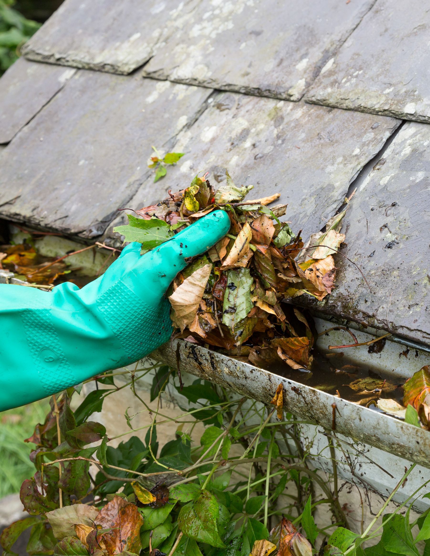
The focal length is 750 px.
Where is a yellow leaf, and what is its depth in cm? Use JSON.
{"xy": [189, 297], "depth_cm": 75.9}
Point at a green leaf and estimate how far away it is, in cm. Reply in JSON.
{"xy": [237, 297], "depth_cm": 76.5}
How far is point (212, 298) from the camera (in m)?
0.772
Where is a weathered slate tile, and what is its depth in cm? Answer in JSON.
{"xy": [278, 153], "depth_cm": 92.5}
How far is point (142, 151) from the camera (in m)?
1.059
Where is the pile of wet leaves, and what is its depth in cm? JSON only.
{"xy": [243, 273], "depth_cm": 76.9}
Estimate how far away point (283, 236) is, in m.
0.767
